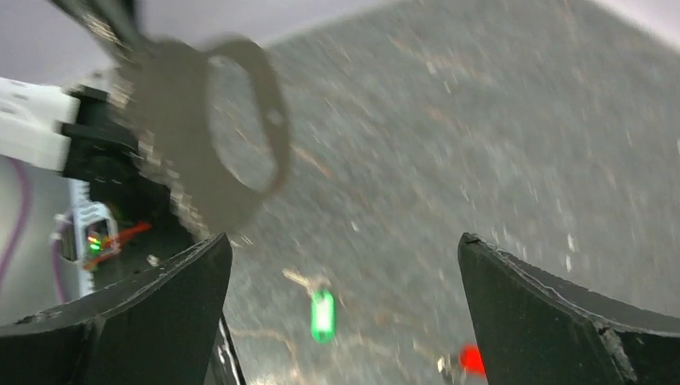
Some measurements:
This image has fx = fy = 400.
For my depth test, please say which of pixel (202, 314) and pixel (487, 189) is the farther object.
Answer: pixel (487, 189)
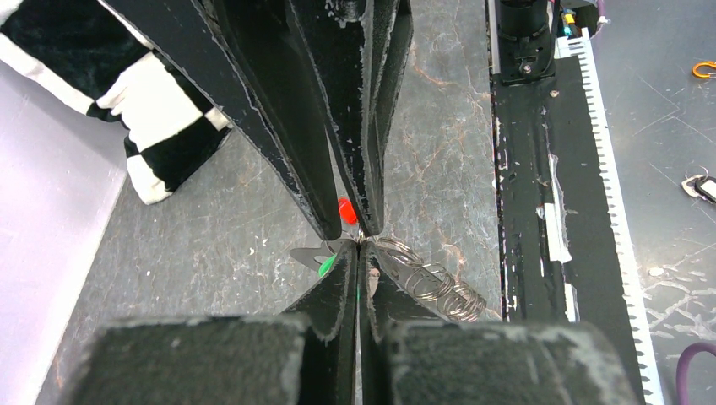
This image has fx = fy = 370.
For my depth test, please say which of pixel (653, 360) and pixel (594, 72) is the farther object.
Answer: pixel (594, 72)
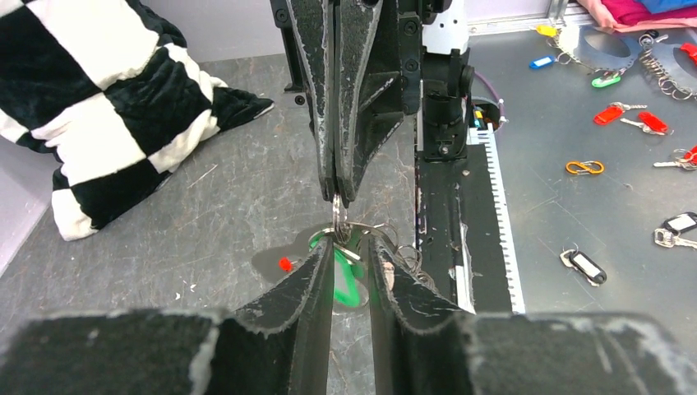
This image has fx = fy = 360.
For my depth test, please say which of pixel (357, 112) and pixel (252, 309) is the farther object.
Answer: pixel (357, 112)
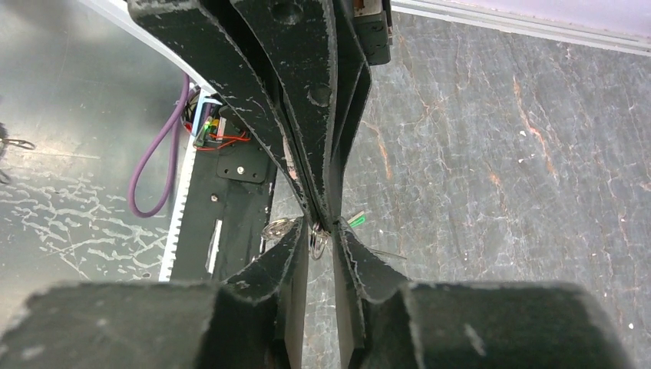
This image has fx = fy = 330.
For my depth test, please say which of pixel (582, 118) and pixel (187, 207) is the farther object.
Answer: pixel (582, 118)
